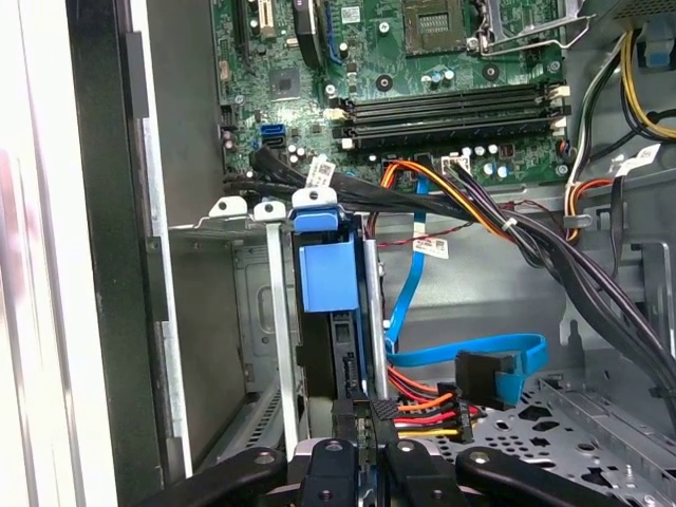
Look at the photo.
Which of these is closer to the viewer: the disk at column 329, row 316 or the surface at column 555, row 327?
Answer: The disk at column 329, row 316
Distance from camera: which is greater, the surface at column 507, row 308 or the surface at column 525, row 362?
Answer: The surface at column 507, row 308
Given the surface at column 186, row 297 and the green motherboard at column 444, row 62, return the one closer to the camera.
Answer: The surface at column 186, row 297
Range to the surface at column 230, row 206, in mm? A rough figure will do.
Answer: Around 164 millimeters
what depth is the surface at column 353, row 47 at
In mm, please. A rough figure will do.
Answer: Around 300 millimeters
